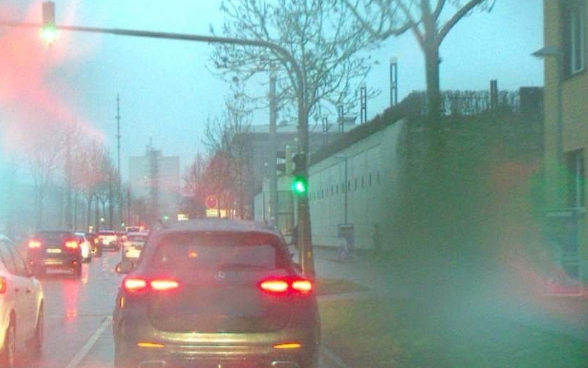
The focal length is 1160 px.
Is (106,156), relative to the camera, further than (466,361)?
No

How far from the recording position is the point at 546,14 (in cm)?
3103

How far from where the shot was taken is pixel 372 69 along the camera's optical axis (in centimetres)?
2887

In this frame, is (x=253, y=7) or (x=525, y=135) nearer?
(x=253, y=7)

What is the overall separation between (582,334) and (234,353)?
5441mm

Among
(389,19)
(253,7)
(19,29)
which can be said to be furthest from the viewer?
(253,7)

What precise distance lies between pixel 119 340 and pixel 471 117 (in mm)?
41030

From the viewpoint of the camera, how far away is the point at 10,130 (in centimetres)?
5822

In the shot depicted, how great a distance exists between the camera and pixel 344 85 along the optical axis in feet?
89.8

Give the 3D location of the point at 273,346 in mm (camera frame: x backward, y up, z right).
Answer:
(-9531, -1278, -173)

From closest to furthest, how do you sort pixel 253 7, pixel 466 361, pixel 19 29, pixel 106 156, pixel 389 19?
1. pixel 106 156
2. pixel 466 361
3. pixel 389 19
4. pixel 19 29
5. pixel 253 7

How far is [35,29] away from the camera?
24568mm

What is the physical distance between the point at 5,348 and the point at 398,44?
6.20 metres

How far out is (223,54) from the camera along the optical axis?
92.9 feet

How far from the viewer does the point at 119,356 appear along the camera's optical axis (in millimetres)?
9290

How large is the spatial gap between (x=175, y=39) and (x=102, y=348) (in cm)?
1605

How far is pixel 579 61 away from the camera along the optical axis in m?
30.2

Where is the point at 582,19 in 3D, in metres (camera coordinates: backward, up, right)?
(-29.49, 3.87, 7.16)

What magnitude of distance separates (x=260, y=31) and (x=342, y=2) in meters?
10.6

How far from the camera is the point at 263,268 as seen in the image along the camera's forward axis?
9.59 m

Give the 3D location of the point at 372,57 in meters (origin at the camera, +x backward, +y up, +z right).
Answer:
(-28.85, 2.97, 1.91)

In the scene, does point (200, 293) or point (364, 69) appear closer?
point (200, 293)

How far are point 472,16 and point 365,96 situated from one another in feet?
33.9
